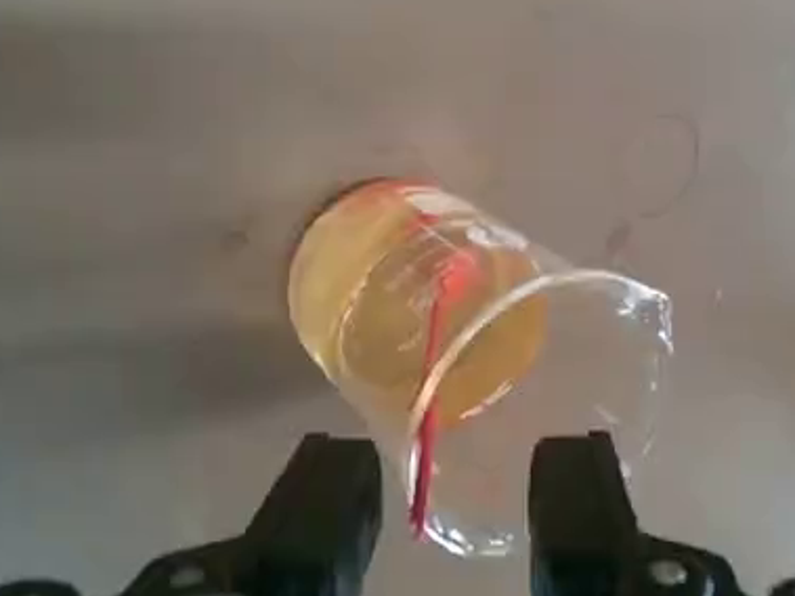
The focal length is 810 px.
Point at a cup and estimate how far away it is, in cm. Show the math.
Location: (424, 351)
Edges: (406, 489), (523, 238)
Size in the image = √((523 − 406)² + (489 − 238)²) = 277 px
True size ≈ 7.0 cm
Depth = focal length × true size / size in the image = 810 × 7.0 / 277 = 20.5 cm
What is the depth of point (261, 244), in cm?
24.5
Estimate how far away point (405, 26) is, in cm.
24.6
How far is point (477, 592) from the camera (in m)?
0.345
